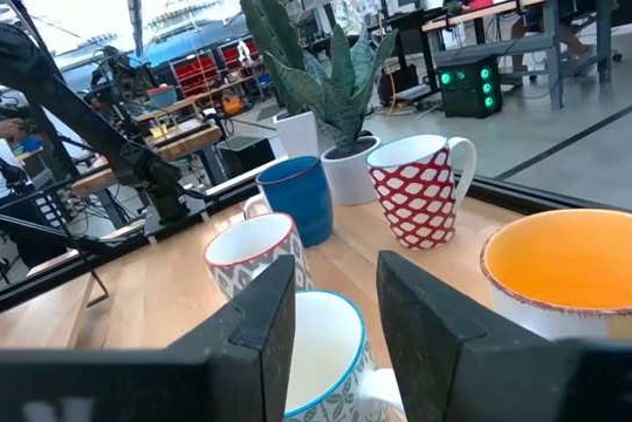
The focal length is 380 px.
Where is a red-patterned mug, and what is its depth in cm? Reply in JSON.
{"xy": [420, 197], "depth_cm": 37.1}
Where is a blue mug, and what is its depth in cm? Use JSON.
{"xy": [293, 183], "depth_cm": 45.8}
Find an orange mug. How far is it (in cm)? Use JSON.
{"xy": [576, 269], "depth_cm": 21.5}
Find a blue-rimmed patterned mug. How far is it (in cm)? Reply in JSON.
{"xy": [339, 390], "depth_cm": 16.0}
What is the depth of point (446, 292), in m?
0.08
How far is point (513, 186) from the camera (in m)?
0.43
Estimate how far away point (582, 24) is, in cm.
291.5
